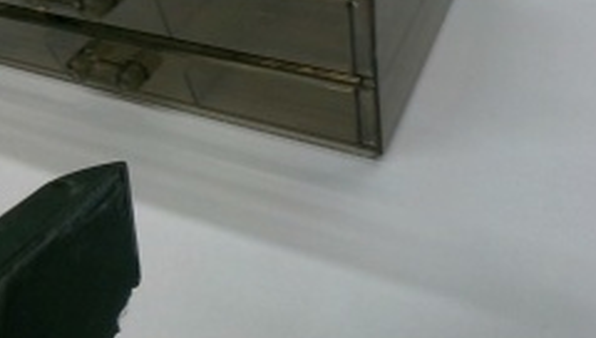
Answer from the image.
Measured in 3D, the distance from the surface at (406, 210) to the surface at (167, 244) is 3.2 inches.
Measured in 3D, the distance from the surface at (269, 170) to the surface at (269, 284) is 1.9 inches.
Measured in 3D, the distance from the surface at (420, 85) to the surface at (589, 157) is 2.8 inches.
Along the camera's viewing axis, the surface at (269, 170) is 8.0 inches out.
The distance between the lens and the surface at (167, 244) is 7.5 inches.
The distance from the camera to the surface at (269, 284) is 6.8 inches.
